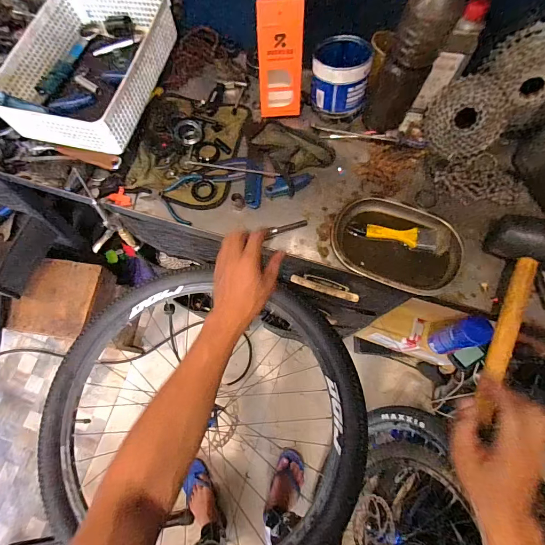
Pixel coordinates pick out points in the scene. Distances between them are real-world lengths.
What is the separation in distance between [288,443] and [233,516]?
0.320 meters

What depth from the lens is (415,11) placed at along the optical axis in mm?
476

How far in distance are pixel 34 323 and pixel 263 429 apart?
34.87 inches

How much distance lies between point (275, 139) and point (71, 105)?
402 mm

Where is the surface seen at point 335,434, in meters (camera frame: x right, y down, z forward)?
(0.123, 0.323, 0.648)

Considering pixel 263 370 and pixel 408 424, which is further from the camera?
pixel 263 370

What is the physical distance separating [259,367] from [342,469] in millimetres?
724

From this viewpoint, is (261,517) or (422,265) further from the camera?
(261,517)

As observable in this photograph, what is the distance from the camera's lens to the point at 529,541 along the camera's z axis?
343 millimetres

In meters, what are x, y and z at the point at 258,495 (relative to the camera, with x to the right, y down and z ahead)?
(-0.056, 0.830, 1.185)

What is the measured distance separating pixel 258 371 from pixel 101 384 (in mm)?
649

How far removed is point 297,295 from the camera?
756 millimetres

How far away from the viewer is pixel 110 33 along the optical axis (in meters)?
0.708

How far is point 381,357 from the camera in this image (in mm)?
1329

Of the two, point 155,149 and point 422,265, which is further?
point 155,149

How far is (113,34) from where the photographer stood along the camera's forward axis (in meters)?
0.709

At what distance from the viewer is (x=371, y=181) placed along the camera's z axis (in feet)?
2.087

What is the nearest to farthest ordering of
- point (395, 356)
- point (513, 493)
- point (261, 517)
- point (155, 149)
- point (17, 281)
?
point (513, 493)
point (155, 149)
point (17, 281)
point (261, 517)
point (395, 356)

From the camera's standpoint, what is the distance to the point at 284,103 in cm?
65.0

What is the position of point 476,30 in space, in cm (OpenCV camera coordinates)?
(30.7, -36.5, 53.7)

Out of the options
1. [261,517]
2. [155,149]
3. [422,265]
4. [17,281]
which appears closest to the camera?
[422,265]

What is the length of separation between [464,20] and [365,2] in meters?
0.153

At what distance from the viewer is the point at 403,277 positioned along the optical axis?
59.7 cm
